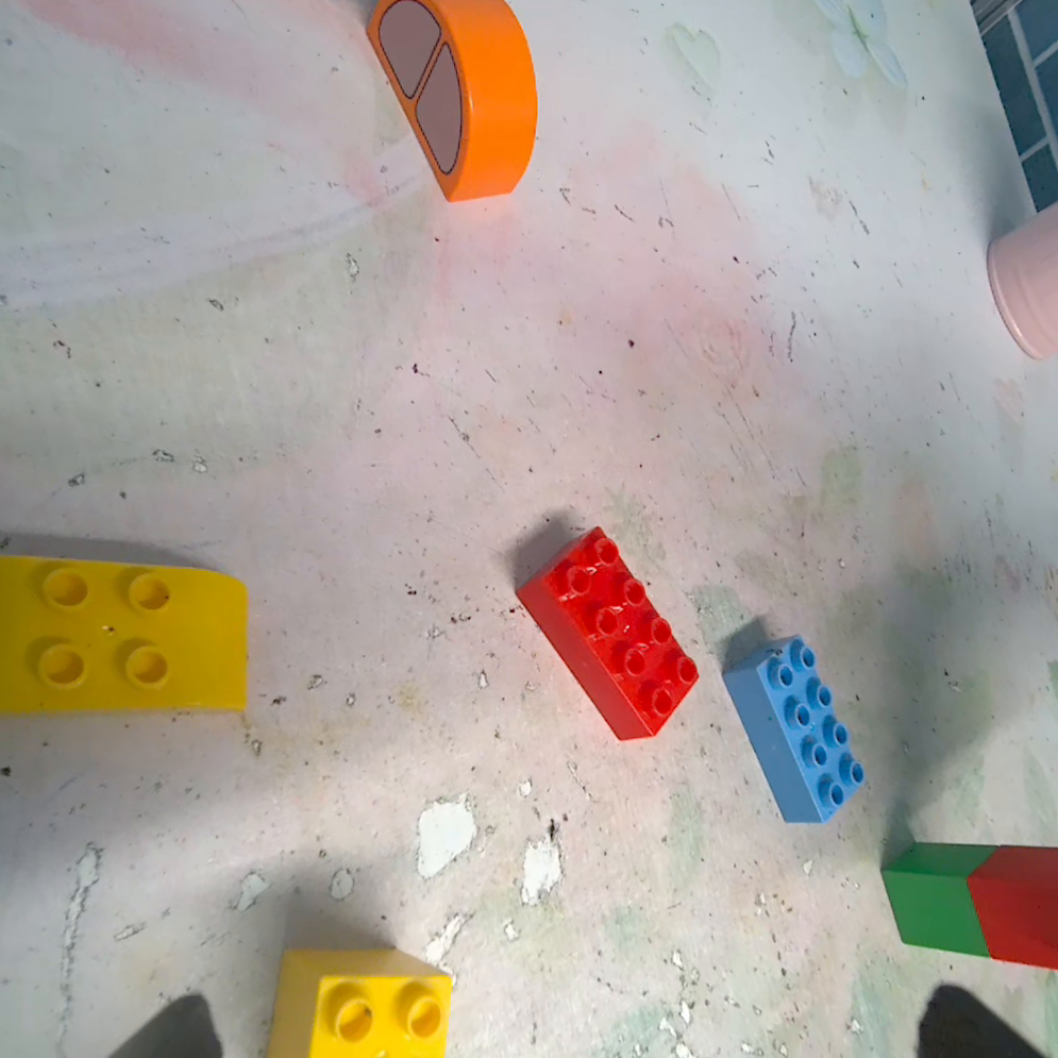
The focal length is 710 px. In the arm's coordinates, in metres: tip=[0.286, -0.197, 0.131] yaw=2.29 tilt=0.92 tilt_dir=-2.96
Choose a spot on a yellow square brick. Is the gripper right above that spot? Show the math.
Yellow square brick: at (359, 1047)
Going straight down, the gripper lands at: (319, 909)
Gap right in the image ≈ -0.001 m
Gap up in the image ≈ -0.022 m
Image right, in the arm's axes = (cos(yaw), sin(yaw)) = (cos(2.29), sin(2.29)) = (-0.659, 0.752)
Image up, in the arm's axes = (-sin(yaw), cos(yaw)) = (-0.752, -0.659)
Move = gap right × image right + gap up × image up = -0.001 × (-0.659, 0.752) + (-0.022) × (-0.752, -0.659) = (0.017, 0.014) m
Target = tip + move = (0.286, -0.197) + (0.017, 0.014) = (0.303, -0.183) m
Distance to move = √(0.017² + 0.014²) = 0.022 m
Lined up (within 0.02 m)? 0.022 ≥ 0.02, so no
